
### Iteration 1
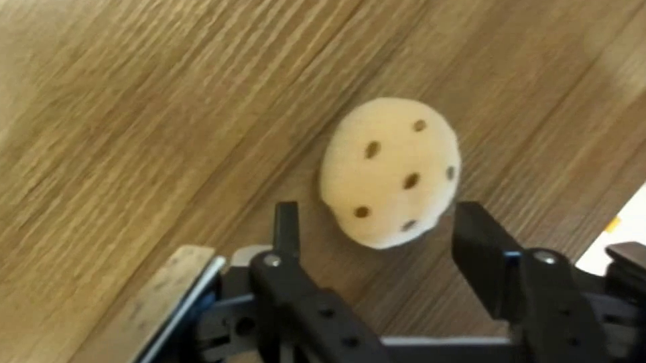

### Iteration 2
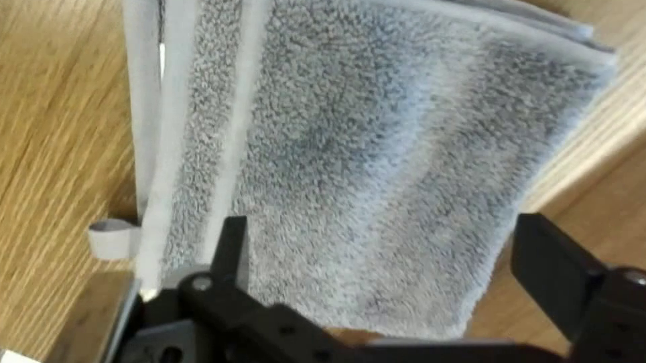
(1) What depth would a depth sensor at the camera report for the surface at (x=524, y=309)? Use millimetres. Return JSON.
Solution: {"estimate_mm": 277}
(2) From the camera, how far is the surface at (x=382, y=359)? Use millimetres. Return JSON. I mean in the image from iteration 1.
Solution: {"estimate_mm": 82}
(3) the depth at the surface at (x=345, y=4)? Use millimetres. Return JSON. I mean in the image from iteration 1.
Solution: {"estimate_mm": 179}
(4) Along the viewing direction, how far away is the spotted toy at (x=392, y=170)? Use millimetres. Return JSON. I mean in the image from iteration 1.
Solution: {"estimate_mm": 169}
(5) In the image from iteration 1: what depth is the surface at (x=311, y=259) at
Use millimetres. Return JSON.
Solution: {"estimate_mm": 199}
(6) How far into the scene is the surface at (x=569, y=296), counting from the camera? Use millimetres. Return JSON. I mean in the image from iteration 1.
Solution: {"estimate_mm": 102}
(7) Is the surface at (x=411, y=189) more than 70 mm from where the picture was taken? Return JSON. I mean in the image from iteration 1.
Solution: {"estimate": true}
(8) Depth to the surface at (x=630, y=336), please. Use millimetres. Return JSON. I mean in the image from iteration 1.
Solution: {"estimate_mm": 119}
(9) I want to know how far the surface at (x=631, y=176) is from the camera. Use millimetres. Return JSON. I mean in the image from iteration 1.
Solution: {"estimate_mm": 230}
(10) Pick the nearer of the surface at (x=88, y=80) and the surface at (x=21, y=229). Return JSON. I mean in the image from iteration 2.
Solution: {"estimate": "surface at (x=88, y=80)"}
